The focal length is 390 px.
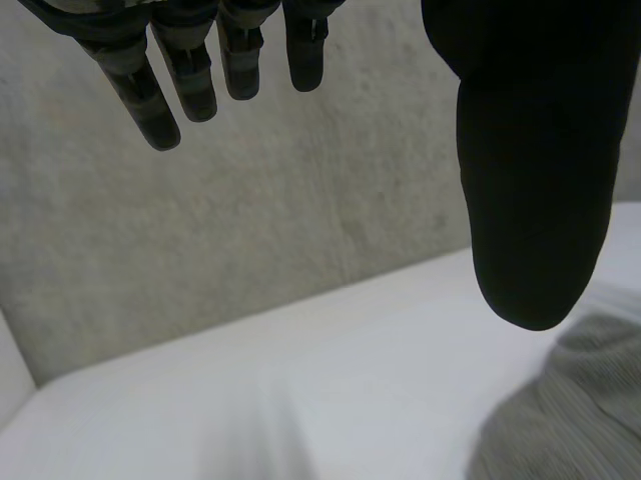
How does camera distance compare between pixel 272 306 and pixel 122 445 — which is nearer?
pixel 122 445

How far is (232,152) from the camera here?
674mm

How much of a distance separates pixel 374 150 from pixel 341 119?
0.084m

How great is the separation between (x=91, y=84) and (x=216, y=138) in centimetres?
20.1

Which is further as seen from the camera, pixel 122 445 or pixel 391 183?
pixel 391 183

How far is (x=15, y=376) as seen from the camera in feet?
1.999

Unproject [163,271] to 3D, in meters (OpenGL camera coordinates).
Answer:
(-0.274, -0.049, -0.682)

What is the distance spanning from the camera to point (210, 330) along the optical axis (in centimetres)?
70.6

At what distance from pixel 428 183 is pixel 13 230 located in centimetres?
72.0

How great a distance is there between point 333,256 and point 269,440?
1.265ft

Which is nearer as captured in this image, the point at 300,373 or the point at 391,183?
the point at 300,373

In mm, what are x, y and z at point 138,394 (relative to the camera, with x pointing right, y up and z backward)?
(-261, -217, -558)

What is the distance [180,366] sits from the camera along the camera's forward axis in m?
0.606

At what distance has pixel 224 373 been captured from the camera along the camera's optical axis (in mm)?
561

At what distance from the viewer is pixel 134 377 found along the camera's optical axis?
603mm

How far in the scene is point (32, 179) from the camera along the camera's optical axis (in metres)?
0.610

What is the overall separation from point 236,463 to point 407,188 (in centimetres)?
55.3

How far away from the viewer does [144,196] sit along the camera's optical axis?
0.653 m

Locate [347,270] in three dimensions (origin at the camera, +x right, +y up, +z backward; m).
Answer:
(0.049, -0.053, -0.764)

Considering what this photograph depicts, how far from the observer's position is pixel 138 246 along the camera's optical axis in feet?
2.182

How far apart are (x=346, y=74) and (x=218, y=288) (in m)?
0.446
